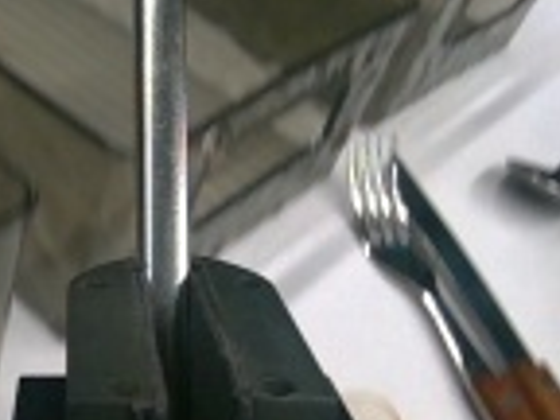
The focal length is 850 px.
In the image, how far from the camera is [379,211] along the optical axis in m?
0.346

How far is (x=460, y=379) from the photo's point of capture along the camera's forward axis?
0.967 feet

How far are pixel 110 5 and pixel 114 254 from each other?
0.620 ft

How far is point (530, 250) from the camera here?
367mm

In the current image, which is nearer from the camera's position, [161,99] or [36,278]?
[161,99]

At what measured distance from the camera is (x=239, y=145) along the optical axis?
246 mm

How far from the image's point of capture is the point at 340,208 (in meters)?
0.344

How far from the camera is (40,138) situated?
0.211m

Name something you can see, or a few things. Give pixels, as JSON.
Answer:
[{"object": "thin metal chopstick", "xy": [157, 60]}]

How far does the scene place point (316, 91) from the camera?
0.274 metres

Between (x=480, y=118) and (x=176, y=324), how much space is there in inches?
13.65

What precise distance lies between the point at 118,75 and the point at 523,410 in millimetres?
198

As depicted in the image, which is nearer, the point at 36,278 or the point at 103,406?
the point at 103,406

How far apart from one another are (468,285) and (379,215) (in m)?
0.042

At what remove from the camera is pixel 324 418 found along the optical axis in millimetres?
77

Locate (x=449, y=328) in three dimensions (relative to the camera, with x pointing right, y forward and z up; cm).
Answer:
(5.6, 30.8, -4.1)

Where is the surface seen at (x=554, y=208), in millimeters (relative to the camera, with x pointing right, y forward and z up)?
(112, 394, 0)
